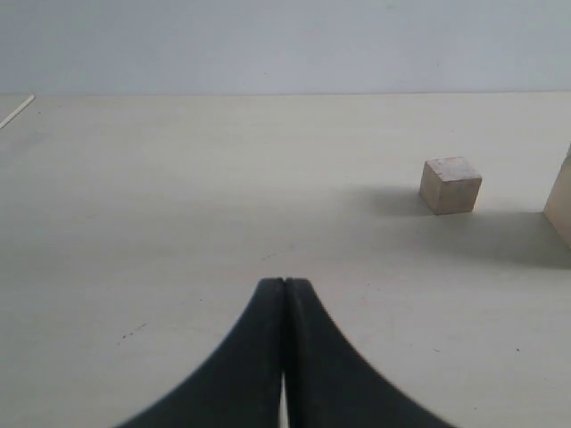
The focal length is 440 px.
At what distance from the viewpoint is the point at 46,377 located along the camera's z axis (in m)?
0.293

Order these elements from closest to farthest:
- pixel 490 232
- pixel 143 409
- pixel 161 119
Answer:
pixel 143 409 < pixel 490 232 < pixel 161 119

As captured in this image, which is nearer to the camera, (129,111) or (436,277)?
(436,277)

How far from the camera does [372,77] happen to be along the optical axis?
2.147 feet

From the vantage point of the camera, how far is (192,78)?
65.3 centimetres

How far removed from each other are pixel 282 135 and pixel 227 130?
7.4 centimetres

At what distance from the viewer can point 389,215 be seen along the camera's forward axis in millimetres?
429

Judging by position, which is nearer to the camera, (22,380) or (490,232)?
(22,380)

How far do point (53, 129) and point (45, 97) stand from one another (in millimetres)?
116

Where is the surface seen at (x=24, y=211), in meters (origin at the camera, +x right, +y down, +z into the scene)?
(-0.256, 0.017, 0.438)

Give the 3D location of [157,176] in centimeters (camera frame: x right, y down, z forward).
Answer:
(-14.0, -1.9, 48.8)

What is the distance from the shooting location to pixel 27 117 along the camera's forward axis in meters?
0.611

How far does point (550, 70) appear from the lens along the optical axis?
652 millimetres

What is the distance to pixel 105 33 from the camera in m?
0.612

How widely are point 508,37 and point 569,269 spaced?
1.268ft

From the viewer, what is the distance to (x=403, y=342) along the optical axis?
0.312 m

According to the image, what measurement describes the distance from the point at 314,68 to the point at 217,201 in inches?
11.64

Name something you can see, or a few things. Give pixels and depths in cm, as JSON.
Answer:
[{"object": "tiny cube", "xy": [451, 185], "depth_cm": 41.0}]
